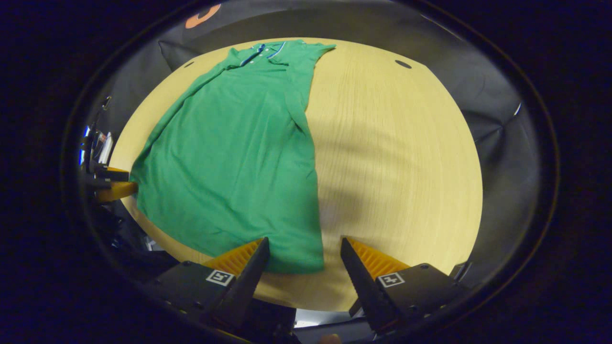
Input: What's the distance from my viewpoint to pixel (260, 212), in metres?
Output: approx. 0.145 m
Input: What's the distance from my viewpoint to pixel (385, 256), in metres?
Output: approx. 0.095 m
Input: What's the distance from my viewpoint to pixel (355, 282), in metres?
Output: approx. 0.086 m
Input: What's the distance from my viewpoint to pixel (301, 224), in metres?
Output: approx. 0.141 m
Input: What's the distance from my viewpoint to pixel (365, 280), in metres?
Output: approx. 0.071 m
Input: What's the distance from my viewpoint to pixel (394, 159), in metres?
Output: approx. 0.165 m
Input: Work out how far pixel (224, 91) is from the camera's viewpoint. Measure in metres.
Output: approx. 0.203 m
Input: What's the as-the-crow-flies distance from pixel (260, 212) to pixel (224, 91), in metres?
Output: approx. 0.240 m
